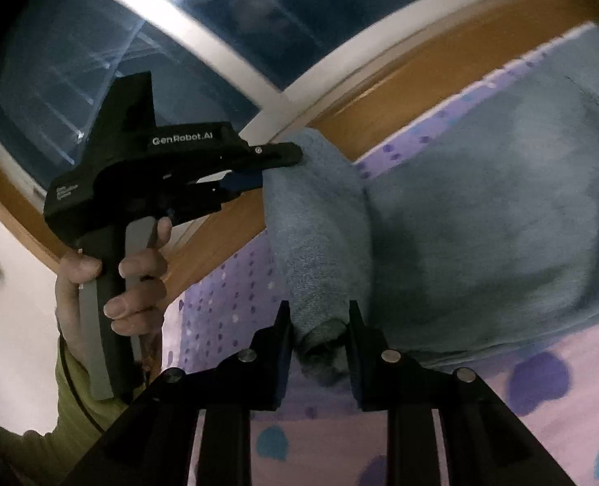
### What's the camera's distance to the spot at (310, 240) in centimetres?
14.7 cm

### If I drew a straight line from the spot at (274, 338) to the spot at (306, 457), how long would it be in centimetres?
11.2 cm

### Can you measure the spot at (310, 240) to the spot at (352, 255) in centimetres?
2.9 cm

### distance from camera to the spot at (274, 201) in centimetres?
16.7 cm

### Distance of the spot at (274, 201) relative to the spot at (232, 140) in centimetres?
5.0 cm

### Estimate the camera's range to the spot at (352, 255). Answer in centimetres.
15.5 cm

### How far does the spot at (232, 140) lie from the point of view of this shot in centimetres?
13.9 cm

